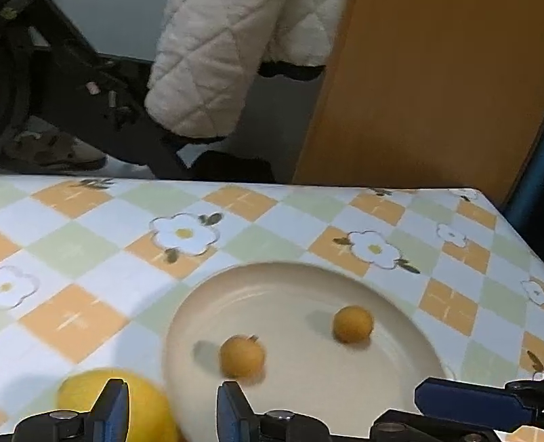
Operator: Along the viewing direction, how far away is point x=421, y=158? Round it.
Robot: 69 centimetres
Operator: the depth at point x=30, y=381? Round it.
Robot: 26 centimetres
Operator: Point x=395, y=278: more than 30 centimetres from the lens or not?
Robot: yes
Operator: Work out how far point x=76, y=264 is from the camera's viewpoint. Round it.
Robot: 36 centimetres
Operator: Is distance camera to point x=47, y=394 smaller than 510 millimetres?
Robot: yes
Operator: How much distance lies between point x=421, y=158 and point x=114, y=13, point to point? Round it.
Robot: 93 centimetres
